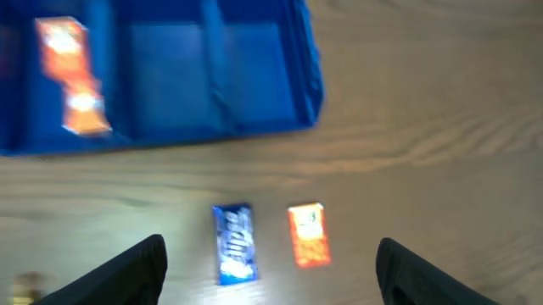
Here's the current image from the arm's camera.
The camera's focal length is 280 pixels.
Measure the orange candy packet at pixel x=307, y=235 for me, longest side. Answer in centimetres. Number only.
6
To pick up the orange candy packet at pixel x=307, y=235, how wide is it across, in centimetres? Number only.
4
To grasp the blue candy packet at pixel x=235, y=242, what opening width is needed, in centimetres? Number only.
4
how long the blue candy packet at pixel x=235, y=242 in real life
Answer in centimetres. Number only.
7
